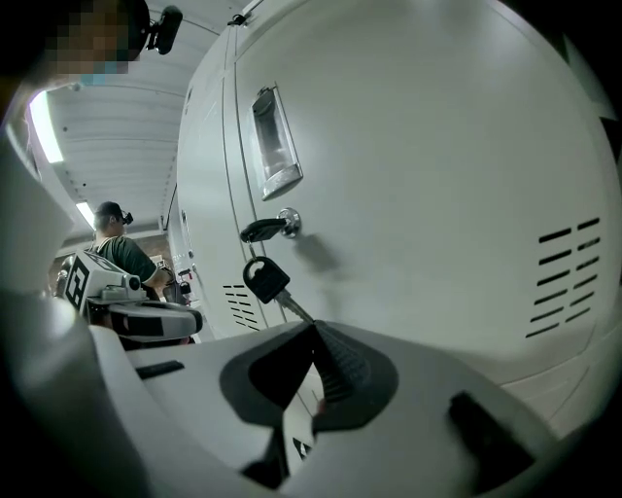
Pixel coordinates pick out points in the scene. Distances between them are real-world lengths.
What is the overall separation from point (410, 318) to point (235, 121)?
22.3cm

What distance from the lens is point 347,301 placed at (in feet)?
0.279

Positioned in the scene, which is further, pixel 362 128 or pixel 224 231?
pixel 224 231

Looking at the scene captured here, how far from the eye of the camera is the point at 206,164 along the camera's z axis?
166 mm

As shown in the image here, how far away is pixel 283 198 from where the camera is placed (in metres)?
0.094

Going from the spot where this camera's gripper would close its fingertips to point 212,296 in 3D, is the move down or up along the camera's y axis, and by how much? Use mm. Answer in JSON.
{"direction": "down", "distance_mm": 32}

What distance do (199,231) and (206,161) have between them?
109mm

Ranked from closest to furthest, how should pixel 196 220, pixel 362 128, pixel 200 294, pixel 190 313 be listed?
1. pixel 362 128
2. pixel 190 313
3. pixel 196 220
4. pixel 200 294

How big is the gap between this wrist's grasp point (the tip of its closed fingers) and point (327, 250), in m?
0.058

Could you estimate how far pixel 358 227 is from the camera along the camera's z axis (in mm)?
73

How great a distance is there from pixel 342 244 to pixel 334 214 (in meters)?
0.017

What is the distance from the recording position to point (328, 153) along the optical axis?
0.071 metres

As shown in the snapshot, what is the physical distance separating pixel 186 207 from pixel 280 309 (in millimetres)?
292

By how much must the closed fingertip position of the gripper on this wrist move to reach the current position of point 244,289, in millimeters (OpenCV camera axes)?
(-67, -7, 45)

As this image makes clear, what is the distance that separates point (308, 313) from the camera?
109 millimetres

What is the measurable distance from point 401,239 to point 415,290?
0.027m

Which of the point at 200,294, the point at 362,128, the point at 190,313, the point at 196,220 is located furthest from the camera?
the point at 200,294

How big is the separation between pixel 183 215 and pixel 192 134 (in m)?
0.172

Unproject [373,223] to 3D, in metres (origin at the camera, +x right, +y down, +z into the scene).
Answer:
(0.031, -0.012, 0.069)

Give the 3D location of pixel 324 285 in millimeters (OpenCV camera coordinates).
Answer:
(8, 24, 92)

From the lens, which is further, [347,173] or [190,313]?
[190,313]

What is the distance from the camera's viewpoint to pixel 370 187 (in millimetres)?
65

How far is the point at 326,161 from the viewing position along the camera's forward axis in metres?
0.073

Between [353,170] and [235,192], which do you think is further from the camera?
[235,192]

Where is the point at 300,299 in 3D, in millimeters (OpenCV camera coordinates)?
(-8, 38, 106)

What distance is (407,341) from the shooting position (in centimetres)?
7.9

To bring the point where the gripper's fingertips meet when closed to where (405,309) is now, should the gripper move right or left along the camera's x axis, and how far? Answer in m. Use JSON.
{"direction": "right", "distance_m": 0.057}
